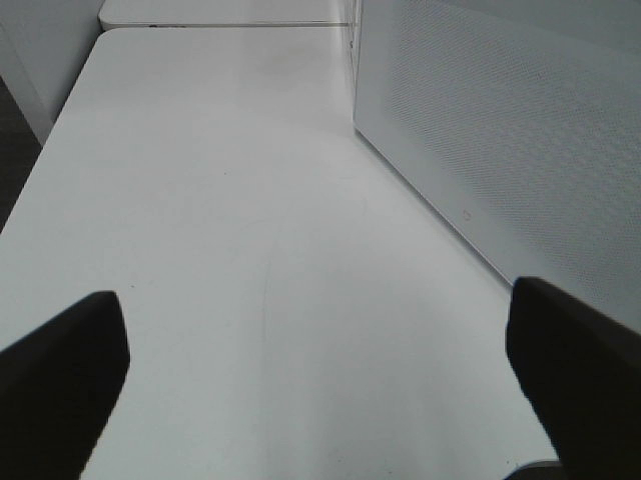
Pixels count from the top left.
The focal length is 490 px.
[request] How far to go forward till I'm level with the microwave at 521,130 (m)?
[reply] That'd be 0.232 m.
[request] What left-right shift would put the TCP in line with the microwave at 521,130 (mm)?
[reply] It's 140 mm to the right.
